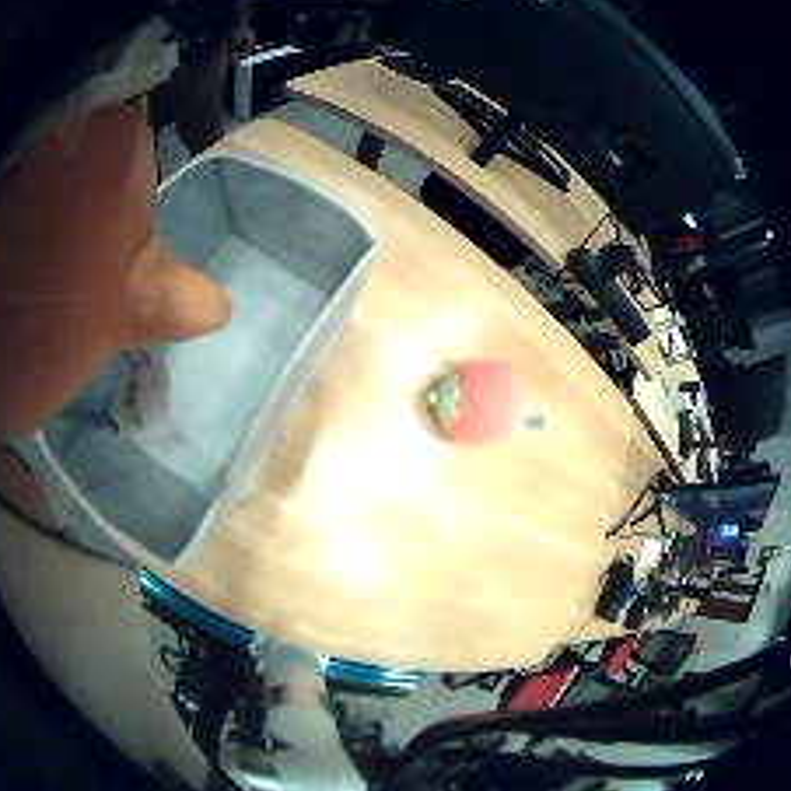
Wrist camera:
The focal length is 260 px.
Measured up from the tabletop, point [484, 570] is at 0.0 inches.
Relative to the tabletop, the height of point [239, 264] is 0.6 inches.
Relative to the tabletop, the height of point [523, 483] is 0.0 inches.
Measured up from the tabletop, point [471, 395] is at 3.1 inches.
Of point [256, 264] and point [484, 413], point [256, 264] is lower.
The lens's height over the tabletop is 14.2 inches.
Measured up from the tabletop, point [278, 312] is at 0.6 inches.
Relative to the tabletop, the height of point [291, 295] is 0.7 inches.
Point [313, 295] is 0.7 inches above the tabletop.
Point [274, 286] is 0.6 inches above the tabletop.
